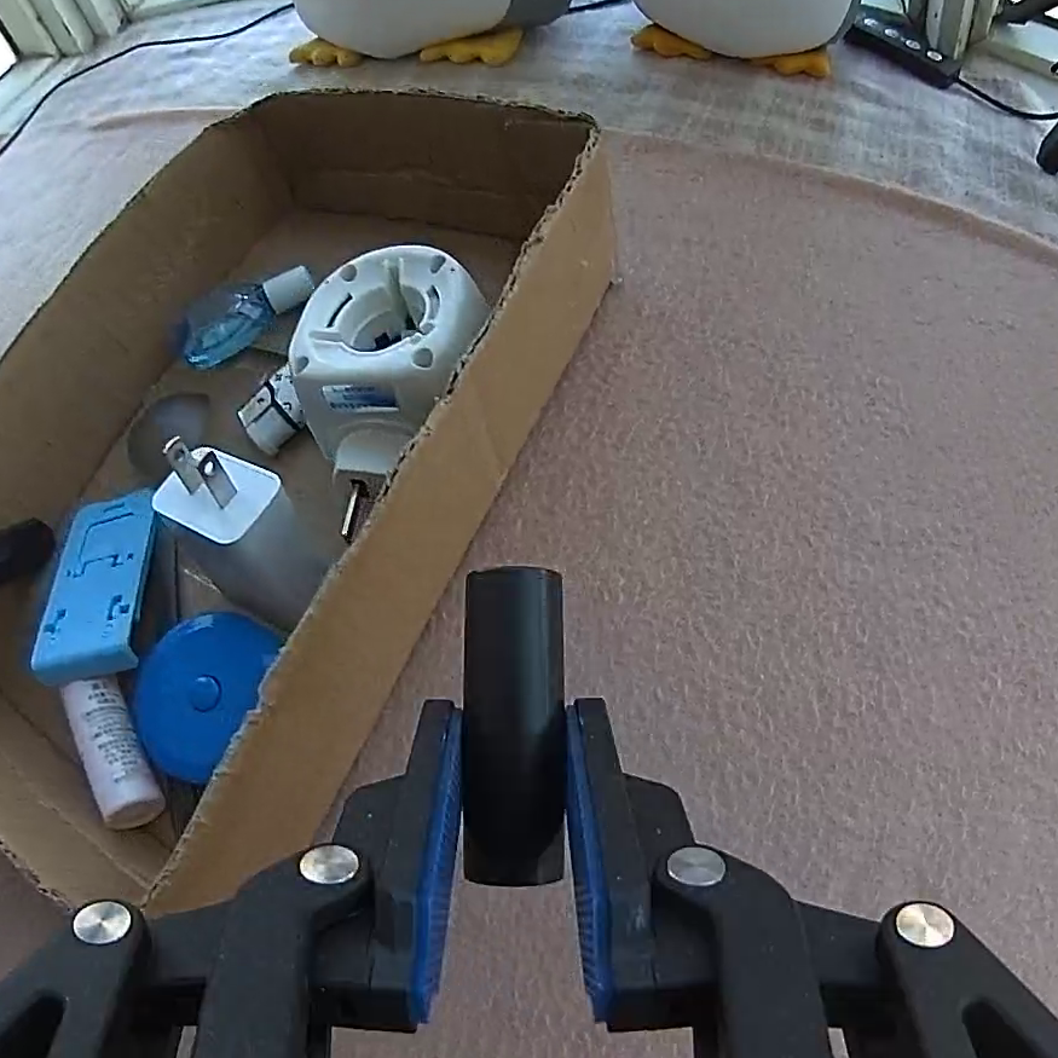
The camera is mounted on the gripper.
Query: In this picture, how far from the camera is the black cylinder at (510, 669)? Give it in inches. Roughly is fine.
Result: Approximately 5 inches.
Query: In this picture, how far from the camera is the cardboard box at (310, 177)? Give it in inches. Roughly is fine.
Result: Approximately 11 inches.
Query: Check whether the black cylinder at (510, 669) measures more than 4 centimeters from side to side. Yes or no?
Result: No.
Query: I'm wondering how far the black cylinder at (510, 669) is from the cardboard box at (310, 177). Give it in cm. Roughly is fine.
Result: Approximately 26 centimeters.
